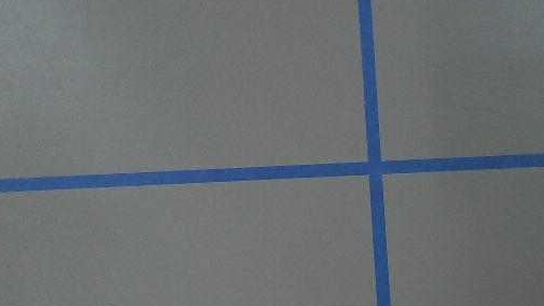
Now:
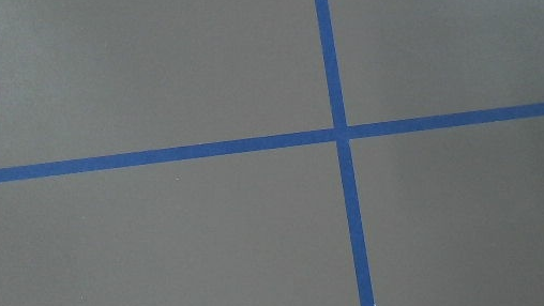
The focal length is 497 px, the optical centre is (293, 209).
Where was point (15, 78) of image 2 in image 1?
[62, 89]
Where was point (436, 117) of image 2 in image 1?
[472, 158]
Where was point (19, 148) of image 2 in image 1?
[62, 158]
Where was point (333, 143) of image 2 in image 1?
[366, 177]
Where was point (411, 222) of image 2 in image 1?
[437, 261]
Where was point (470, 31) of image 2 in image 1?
[515, 73]
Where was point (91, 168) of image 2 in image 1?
[129, 183]
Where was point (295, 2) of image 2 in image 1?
[340, 31]
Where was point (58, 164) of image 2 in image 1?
[98, 176]
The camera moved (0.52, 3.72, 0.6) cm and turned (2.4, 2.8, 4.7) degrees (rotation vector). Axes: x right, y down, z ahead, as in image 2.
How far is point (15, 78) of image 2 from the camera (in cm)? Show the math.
Match in image 1: (62, 89)
Lens distortion: small
Without the rotation = (62, 89) rotated by (-2.4, -2.8, -4.7) degrees = (25, 129)
Parallax in y = 129 - 78 = 51 px
Pixels from centre = 129 - 209 = -80 px
Depth = (focal length * move down - pixels from centre * move ahead) / parallax = (497 * 3.72 - (-80) * 0.6) / 51 = (1848.84 - (-48)) / 51 = 1896.84 / 51 = 37.2 cm
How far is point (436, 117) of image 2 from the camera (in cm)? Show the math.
Match in image 1: (472, 158)
Lens distortion: small
Without the rotation = (472, 158) rotated by (-2.4, -2.8, -4.7) degrees = (441, 166)
Parallax in y = 166 - 117 = 49 px
Pixels from centre = 166 - 209 = -43 px
Depth = (focal length * move down - pixels from centre * move ahead) / parallax = (497 * 3.72 - (-43) * 0.6) / 49 = (1848.84 - (-25.8)) / 49 = 1874.64 / 49 = 38.3 cm
